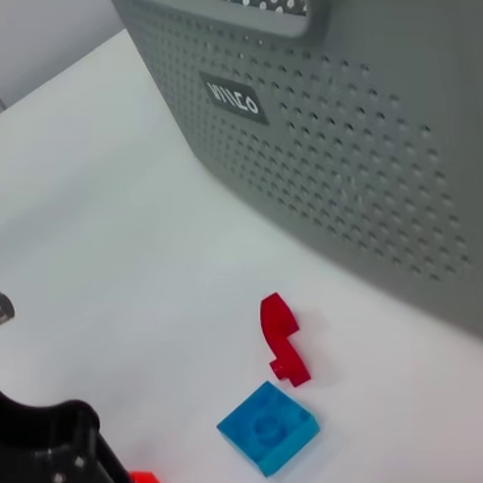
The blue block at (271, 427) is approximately 1.3 inches in width.
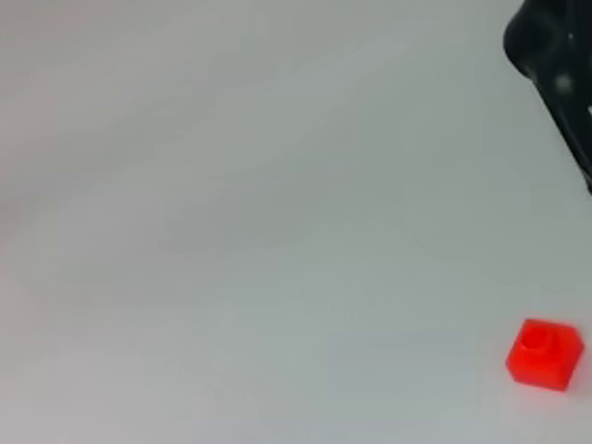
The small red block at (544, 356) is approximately 0.7 inches in width.
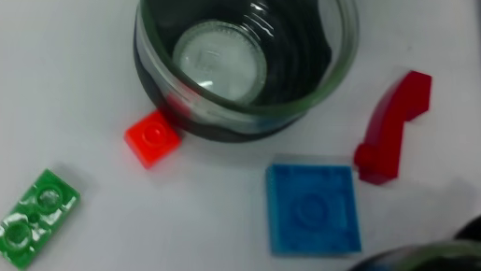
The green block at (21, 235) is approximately 0.6 inches in width.
